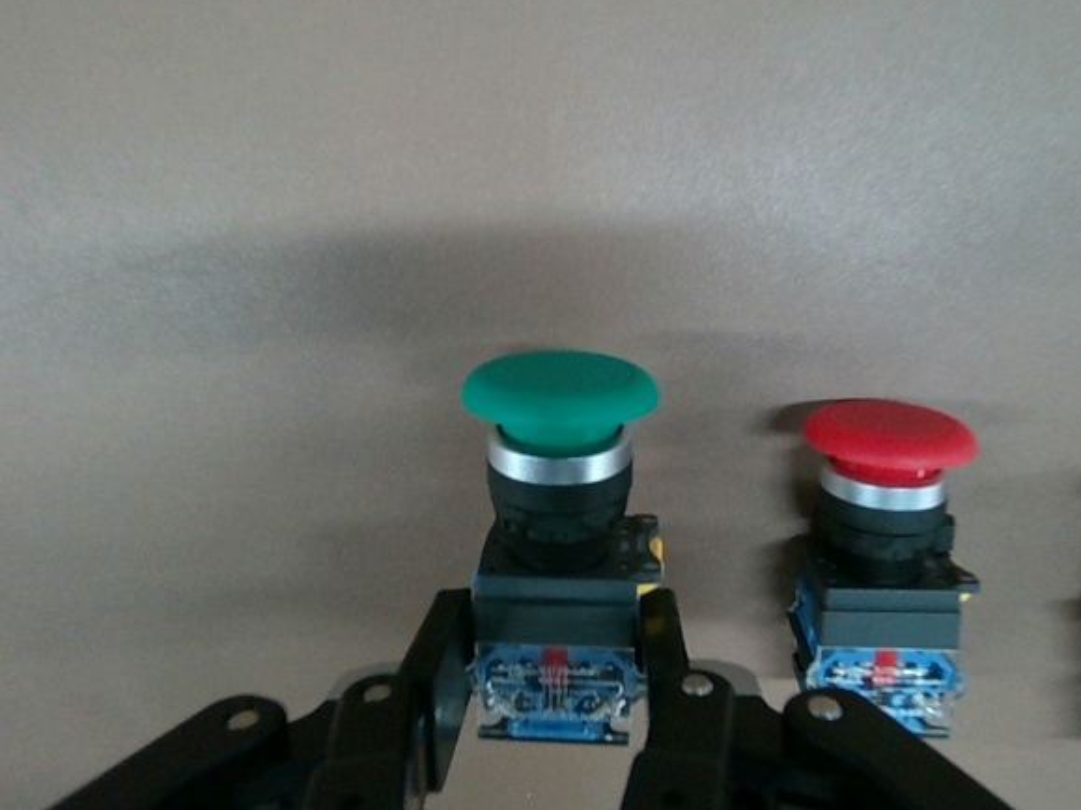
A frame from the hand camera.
Which side of the red-capped button near (887,443), right or left in the camera view, faces away from the green-capped button near (562,392)?
right
In the camera image, which one lacks the other on its left side: the green-capped button near (562,392) or the red-capped button near (887,443)?
the green-capped button
